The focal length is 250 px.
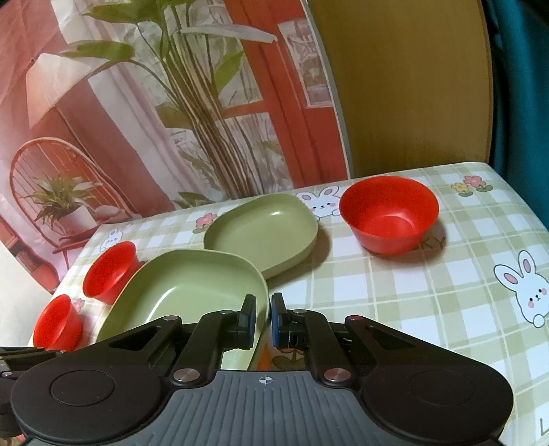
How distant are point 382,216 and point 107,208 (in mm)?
636

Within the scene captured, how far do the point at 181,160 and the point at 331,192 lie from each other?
0.963ft

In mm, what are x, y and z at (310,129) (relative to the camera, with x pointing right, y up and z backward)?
(79, 179, -401)

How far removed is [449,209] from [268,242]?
26.0 cm

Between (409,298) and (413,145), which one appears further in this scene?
(413,145)

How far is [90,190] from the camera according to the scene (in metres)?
0.546

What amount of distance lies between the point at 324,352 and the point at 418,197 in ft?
0.911

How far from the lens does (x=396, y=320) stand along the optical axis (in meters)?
0.212

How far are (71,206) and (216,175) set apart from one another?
45.1 centimetres

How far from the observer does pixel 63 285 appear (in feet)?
1.534

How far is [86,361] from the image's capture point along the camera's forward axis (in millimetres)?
52

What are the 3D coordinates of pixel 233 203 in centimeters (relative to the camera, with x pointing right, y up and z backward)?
(-5.4, 6.3, -48.0)

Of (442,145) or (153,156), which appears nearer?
(442,145)

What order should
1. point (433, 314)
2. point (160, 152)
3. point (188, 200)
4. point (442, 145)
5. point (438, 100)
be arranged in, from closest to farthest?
1. point (433, 314)
2. point (438, 100)
3. point (442, 145)
4. point (160, 152)
5. point (188, 200)

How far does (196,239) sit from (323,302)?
24.2 cm

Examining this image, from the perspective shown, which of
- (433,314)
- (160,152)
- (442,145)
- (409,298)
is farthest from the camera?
(160,152)

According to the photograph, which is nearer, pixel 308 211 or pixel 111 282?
pixel 308 211

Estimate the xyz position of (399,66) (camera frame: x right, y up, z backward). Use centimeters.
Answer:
(21.7, 27.0, -30.1)

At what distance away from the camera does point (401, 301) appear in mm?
224

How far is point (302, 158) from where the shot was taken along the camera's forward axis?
439mm

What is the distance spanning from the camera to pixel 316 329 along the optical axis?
0.267 feet

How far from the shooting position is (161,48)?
1.025 ft

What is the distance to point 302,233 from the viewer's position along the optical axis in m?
0.330
